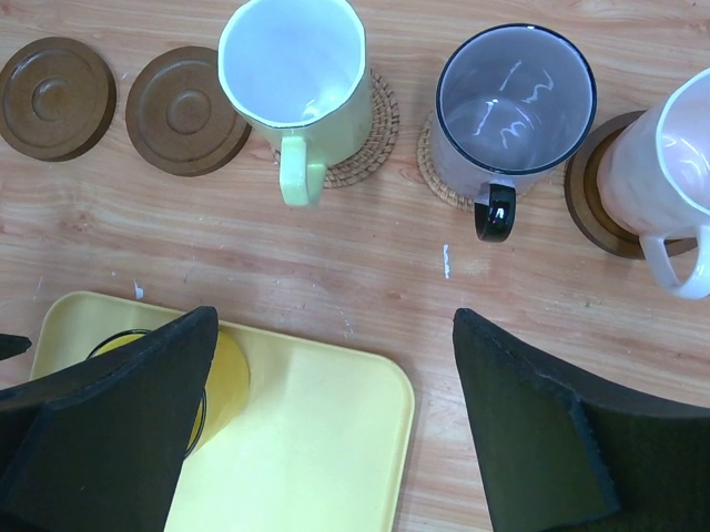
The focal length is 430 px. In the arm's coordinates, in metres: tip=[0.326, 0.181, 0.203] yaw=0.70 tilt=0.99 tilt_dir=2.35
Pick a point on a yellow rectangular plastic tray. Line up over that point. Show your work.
Yellow rectangular plastic tray: at (308, 460)
Spot straight below the gripper: (370, 317)
Offset right in the picture ≈ -0.046 m
Offset up in the picture ≈ -0.109 m
Picture right, in the arm's axes = (cos(yaw), sin(yaw)) = (cos(0.70), sin(0.70)) = (0.765, 0.644)
Picture up, in the arm's axes = (-sin(yaw), cos(yaw)) = (-0.644, 0.765)
Move = offset right * picture right + offset up * picture up = -0.046 * (0.765, 0.644) + (-0.109) * (-0.644, 0.765) = (0.035, -0.113) m
Goal = tip + move = (0.326, 0.181) + (0.035, -0.113) = (0.361, 0.068) m
Distance to move = sqrt(0.035^2 + (-0.113)^2) = 0.118 m
Already lined up (within 0.02 m)? 0.118 >= 0.02, so no
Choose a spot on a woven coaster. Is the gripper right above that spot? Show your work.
Woven coaster: at (358, 166)
Spot straight below the gripper: (370, 317)
Offset right in the picture ≈ -0.009 m
Offset up in the picture ≈ 0.117 m
Picture right, in the arm's axes = (cos(yaw), sin(yaw)) = (cos(0.70), sin(0.70)) = (0.765, 0.644)
Picture up, in the arm's axes = (-sin(yaw), cos(yaw)) = (-0.644, 0.765)
Move = offset right * picture right + offset up * picture up = -0.009 * (0.765, 0.644) + 0.117 * (-0.644, 0.765) = (-0.082, 0.084) m
Goal = tip + move = (0.326, 0.181) + (-0.082, 0.084) = (0.244, 0.265) m
Distance to move = sqrt((-0.082)^2 + 0.084^2) = 0.117 m
Lined up (within 0.02 m)? 0.117 >= 0.02, so no
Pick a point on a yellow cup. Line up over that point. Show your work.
Yellow cup: at (225, 392)
Spot straight below the gripper: (370, 317)
Offset right in the picture ≈ -0.092 m
Offset up in the picture ≈ -0.050 m
Picture right, in the arm's axes = (cos(yaw), sin(yaw)) = (cos(0.70), sin(0.70)) = (0.765, 0.644)
Picture up, in the arm's axes = (-sin(yaw), cos(yaw)) = (-0.644, 0.765)
Move = offset right * picture right + offset up * picture up = -0.092 * (0.765, 0.644) + (-0.050) * (-0.644, 0.765) = (-0.038, -0.097) m
Goal = tip + move = (0.326, 0.181) + (-0.038, -0.097) = (0.288, 0.084) m
Distance to move = sqrt((-0.038)^2 + (-0.097)^2) = 0.104 m
Already lined up (within 0.02 m)? 0.104 >= 0.02, so no
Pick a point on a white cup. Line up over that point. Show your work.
White cup: at (655, 171)
Spot straight below the gripper: (370, 317)
Offset right in the picture ≈ 0.163 m
Offset up in the picture ≈ 0.080 m
Picture right, in the arm's axes = (cos(yaw), sin(yaw)) = (cos(0.70), sin(0.70)) = (0.765, 0.644)
Picture up, in the arm's axes = (-sin(yaw), cos(yaw)) = (-0.644, 0.765)
Move = offset right * picture right + offset up * picture up = 0.163 * (0.765, 0.644) + 0.080 * (-0.644, 0.765) = (0.073, 0.166) m
Goal = tip + move = (0.326, 0.181) + (0.073, 0.166) = (0.399, 0.347) m
Distance to move = sqrt(0.073^2 + 0.166^2) = 0.181 m
Already lined up (within 0.02 m)? 0.181 >= 0.02, so no
